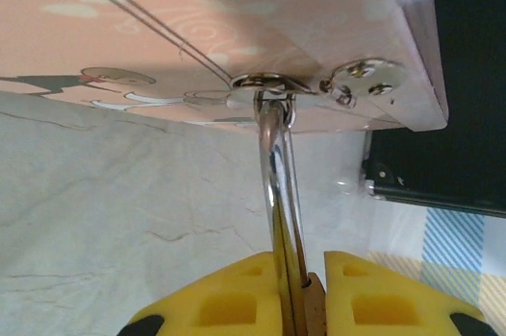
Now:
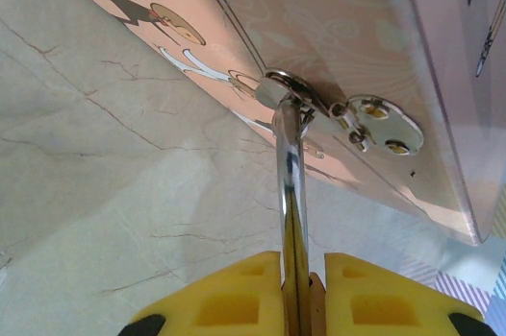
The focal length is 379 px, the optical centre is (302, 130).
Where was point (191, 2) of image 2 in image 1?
moved
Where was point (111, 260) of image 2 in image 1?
out of view
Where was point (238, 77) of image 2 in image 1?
moved
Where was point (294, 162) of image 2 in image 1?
moved
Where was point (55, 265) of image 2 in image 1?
out of view
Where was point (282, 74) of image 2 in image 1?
moved
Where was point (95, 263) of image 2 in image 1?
out of view
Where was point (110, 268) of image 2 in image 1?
out of view
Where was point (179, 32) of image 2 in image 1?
moved
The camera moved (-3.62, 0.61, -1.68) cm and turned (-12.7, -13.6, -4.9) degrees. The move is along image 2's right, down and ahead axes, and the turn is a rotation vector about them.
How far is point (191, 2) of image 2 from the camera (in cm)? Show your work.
Same point in image 1: it moved, so can't triangulate
Depth by eye ≈ 6.9 cm
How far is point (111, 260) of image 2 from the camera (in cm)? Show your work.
Same point in image 1: out of view, so can't triangulate
Depth by eye ≈ 12.0 cm
